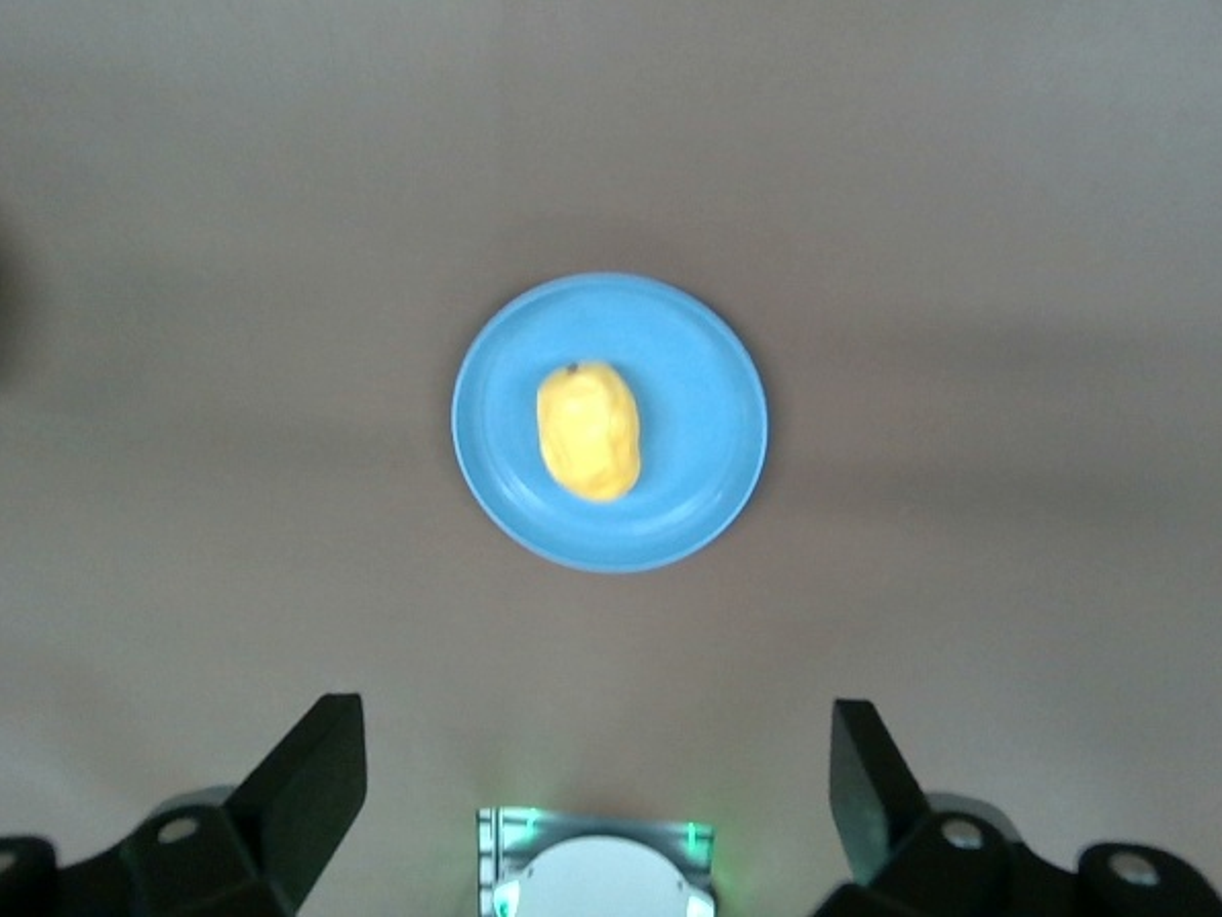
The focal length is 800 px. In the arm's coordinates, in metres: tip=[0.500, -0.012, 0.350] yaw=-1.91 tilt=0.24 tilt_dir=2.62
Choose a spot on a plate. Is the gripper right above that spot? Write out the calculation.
Plate: at (706, 489)
Spot straight below the gripper: (657, 330)
Offset right in the picture ~ 0.031 m
Offset up in the picture ~ -0.107 m
Picture right, in the arm's axes = (cos(yaw), sin(yaw)) = (cos(-1.91), sin(-1.91)) = (-0.333, -0.943)
Picture up, in the arm's axes = (-sin(yaw), cos(yaw)) = (0.943, -0.333)
Move = offset right * picture right + offset up * picture up = 0.031 * (-0.333, -0.943) + (-0.107) * (0.943, -0.333) = (-0.111, 0.006) m
Goal = tip + move = (0.500, -0.012) + (-0.111, 0.006) = (0.389, -0.006) m
Distance to move = sqrt((-0.111)**2 + 0.006**2) = 0.111 m
Lined up (within 0.02 m)? 0.111 >= 0.02, so no
